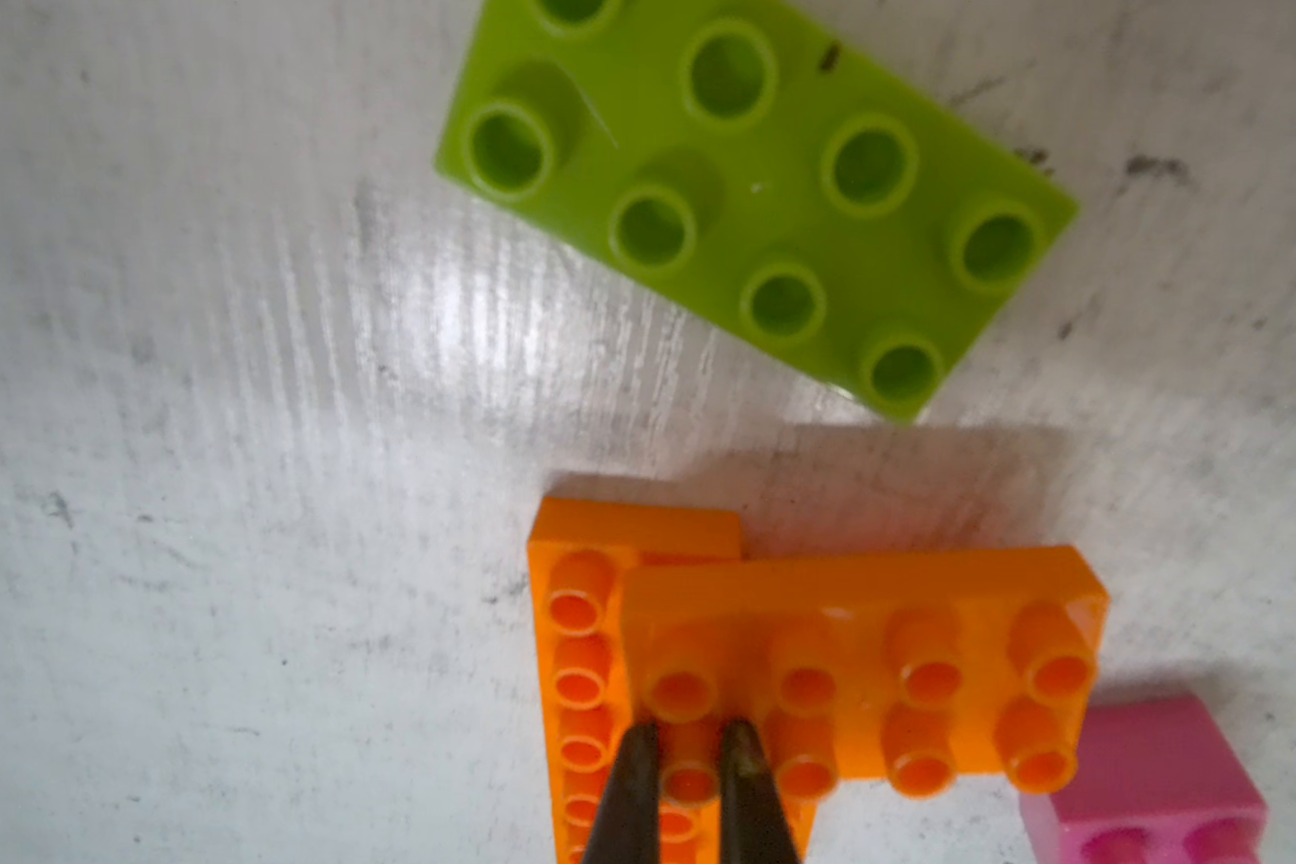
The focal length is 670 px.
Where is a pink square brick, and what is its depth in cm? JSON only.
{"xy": [1146, 838], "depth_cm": 11.3}
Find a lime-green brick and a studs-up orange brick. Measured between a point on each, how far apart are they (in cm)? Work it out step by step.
Lime-green brick: at (665, 115), depth ≈ 7.0 cm
Studs-up orange brick: at (911, 671), depth ≈ 9.1 cm
Gap in the image plane ≈ 7.0 cm
Depth gap = 9.1 - 7.0 = 2.1 cm
Distance = √(gap in the image plane² + depth gap²) = √(7.0² + 2.1²) = 7.3 cm
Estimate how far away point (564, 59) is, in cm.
6.8
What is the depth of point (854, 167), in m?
0.07
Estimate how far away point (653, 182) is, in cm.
7.1
